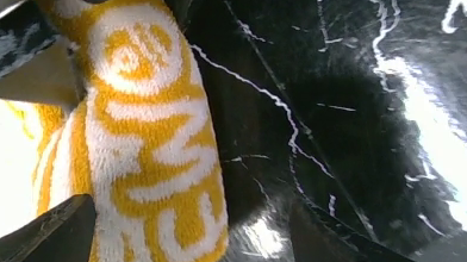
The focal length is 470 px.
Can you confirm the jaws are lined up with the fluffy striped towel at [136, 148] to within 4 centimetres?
yes
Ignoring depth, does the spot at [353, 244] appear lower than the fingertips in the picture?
Yes.
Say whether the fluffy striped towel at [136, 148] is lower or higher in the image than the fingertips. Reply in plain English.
In the image, the fluffy striped towel at [136, 148] appears higher than the fingertips.
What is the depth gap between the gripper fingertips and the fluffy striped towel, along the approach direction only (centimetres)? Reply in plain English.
1.7 centimetres from the fingertips.
